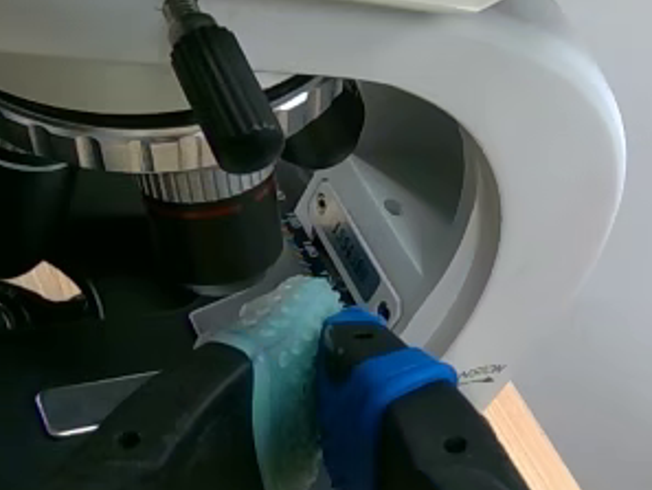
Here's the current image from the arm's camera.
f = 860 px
**closer one? the point at column 376, row 190 / the point at column 165, row 379
A: the point at column 165, row 379 B: the point at column 376, row 190**
A

**Seen from the camera, which is farther off, the point at column 376, row 115 or the point at column 646, row 73?
A: the point at column 646, row 73 B: the point at column 376, row 115**
A

**Which one is deeper in the image, the point at column 231, row 482 or the point at column 194, row 223?
A: the point at column 231, row 482 B: the point at column 194, row 223**
B

**Estimate, in the real 3D scene, the distance from the point at column 194, row 223 to the point at column 249, row 132.
A: 2.7 cm B: 5.2 cm**
B

**What distance is the point at column 249, row 132 from the camera at?
A: 5.1 cm B: 9.1 cm C: 16.4 cm D: 29.4 cm**
B

